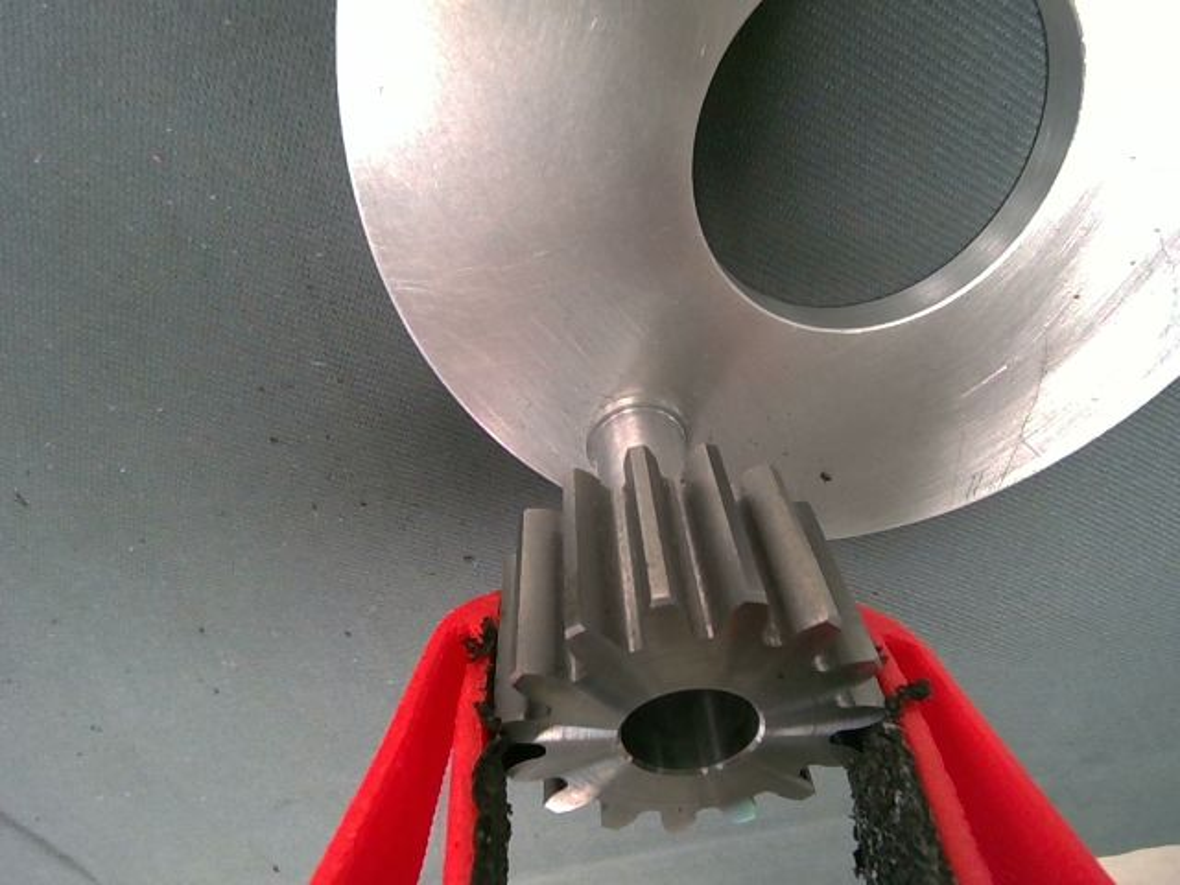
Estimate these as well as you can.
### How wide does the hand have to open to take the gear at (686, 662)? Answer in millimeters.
Approximately 39mm.

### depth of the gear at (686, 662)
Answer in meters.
I'd say 0.071m.

